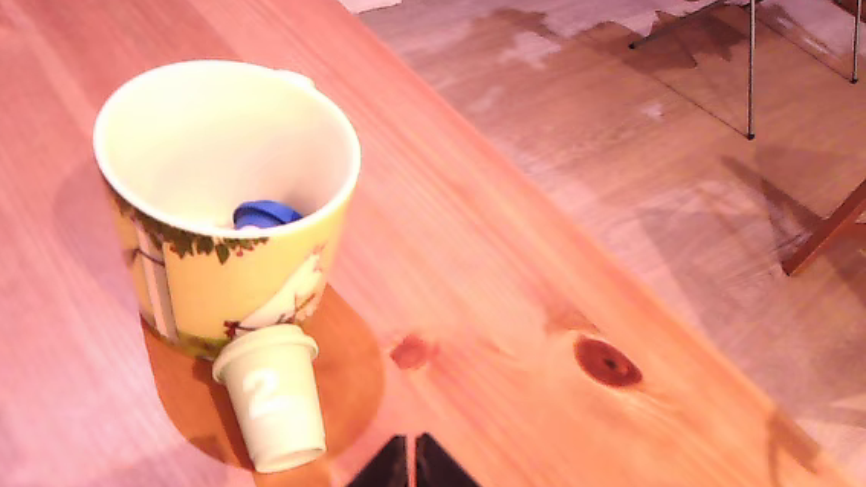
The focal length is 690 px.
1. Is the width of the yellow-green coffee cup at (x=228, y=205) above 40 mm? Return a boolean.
True
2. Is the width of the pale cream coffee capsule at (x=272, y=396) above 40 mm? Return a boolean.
False
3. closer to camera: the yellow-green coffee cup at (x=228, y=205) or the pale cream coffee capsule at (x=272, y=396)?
The pale cream coffee capsule.
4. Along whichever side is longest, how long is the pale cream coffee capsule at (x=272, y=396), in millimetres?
47 mm.
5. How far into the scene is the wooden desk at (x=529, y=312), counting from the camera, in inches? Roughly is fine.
12 in.
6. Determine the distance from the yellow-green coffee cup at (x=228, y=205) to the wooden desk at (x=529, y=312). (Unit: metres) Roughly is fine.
0.14 m.
